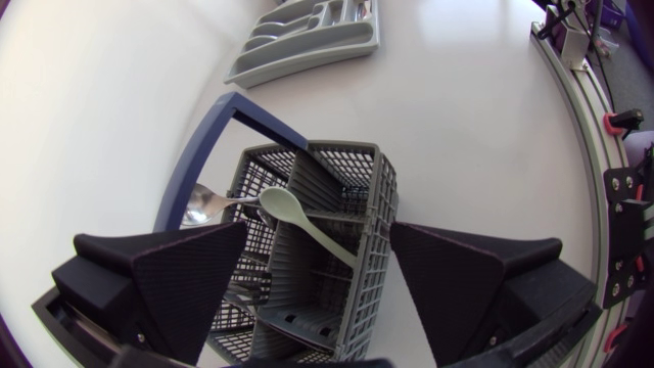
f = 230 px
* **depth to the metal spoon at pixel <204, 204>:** 7.7 inches
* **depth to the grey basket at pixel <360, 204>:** 10.7 inches
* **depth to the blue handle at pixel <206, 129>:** 4.6 inches
